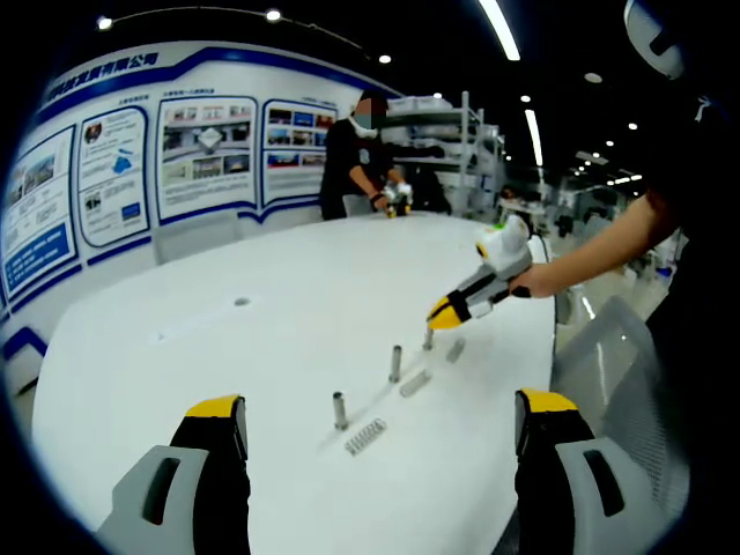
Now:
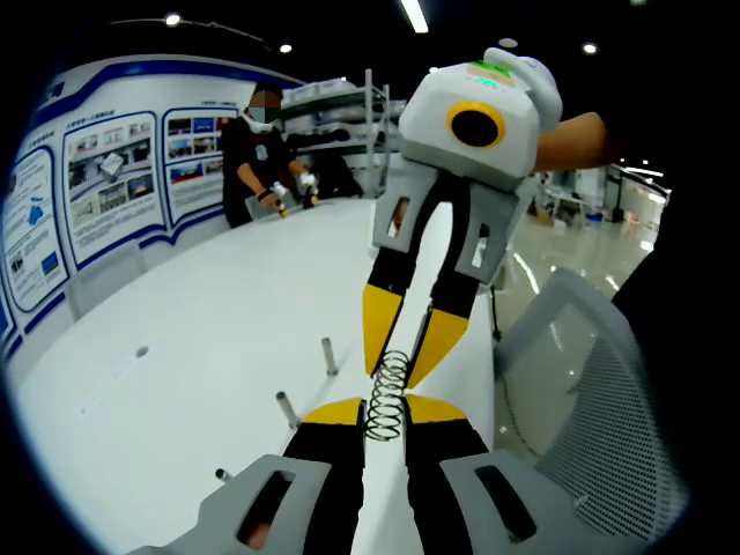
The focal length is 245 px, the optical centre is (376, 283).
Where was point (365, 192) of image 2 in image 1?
[454, 211]
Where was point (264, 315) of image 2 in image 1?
[368, 296]
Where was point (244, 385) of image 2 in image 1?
[349, 345]
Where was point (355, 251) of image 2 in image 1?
[448, 262]
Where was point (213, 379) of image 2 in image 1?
[319, 337]
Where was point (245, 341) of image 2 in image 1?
[351, 313]
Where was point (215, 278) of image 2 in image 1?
[317, 259]
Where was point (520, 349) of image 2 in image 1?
[574, 360]
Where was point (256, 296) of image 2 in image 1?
[359, 281]
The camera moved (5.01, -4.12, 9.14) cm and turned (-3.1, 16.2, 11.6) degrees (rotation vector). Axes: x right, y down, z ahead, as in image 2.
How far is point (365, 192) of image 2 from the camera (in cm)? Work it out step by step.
Match in image 1: (454, 211)
Lens distortion: small
With the camera's turn undone = (454, 211) rotated by (3.1, -16.2, -11.6) degrees = (367, 192)
Parallax in x = 367 − 365 = 2 px, too small to triangulate
Estimated depth ≈ 225.6 cm
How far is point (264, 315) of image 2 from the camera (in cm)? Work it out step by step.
Match in image 1: (368, 296)
Lens distortion: too large to triangulate
Estimated depth ≈ 43.7 cm
